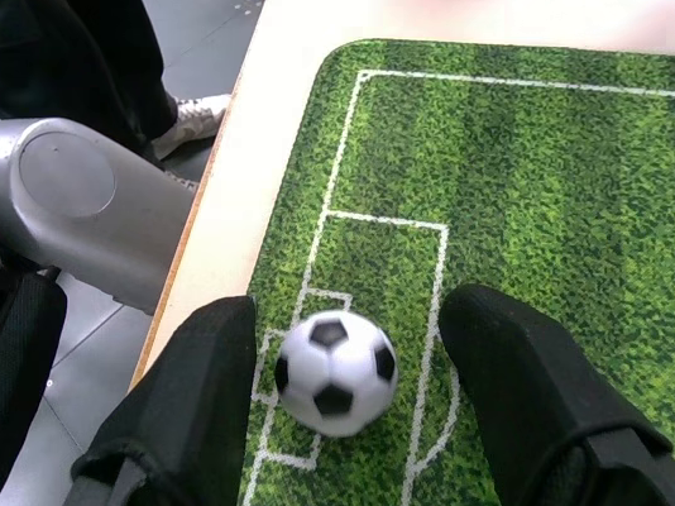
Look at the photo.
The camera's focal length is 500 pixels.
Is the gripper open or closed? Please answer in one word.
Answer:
Open
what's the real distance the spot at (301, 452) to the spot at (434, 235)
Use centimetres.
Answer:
5.6 cm
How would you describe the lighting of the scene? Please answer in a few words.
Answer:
Bright and well lit
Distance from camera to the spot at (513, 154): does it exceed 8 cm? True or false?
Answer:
true
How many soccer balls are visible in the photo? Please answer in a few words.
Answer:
One soccer ball
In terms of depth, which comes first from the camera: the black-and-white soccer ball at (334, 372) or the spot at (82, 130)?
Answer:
the black-and-white soccer ball at (334, 372)
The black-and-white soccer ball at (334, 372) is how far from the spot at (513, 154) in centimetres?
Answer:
7.3 cm
